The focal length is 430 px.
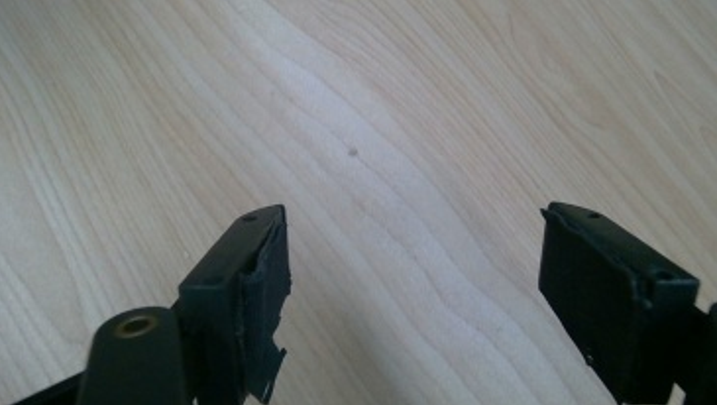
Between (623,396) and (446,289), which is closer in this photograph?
(623,396)

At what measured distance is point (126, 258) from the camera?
14.8 centimetres

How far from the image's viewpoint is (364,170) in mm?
177

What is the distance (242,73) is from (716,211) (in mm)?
242

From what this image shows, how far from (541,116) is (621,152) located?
47mm

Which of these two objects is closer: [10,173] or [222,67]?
[10,173]

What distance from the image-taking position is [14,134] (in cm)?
15.4

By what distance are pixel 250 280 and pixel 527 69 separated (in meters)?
0.194

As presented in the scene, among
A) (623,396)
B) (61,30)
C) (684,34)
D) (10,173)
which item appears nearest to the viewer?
(623,396)

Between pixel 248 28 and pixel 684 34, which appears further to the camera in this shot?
pixel 684 34

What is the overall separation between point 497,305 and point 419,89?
0.101 meters

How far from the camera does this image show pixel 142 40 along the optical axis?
0.175 meters

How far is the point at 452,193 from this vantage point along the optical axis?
18.2cm

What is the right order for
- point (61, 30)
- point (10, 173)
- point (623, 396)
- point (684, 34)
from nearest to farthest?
point (623, 396) → point (10, 173) → point (61, 30) → point (684, 34)

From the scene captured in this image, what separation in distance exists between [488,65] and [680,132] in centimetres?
11.6

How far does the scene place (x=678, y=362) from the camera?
6.6 centimetres

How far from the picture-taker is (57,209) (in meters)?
0.149

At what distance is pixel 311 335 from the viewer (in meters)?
0.152

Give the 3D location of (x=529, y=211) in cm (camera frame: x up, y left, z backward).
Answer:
(-0.4, -7.6, -18.7)

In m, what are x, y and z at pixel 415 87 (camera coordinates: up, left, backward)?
(0.053, -0.027, -0.196)

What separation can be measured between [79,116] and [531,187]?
185mm

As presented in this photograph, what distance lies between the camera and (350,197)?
0.172m

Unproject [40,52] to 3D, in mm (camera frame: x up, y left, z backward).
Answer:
(57, 119, -166)
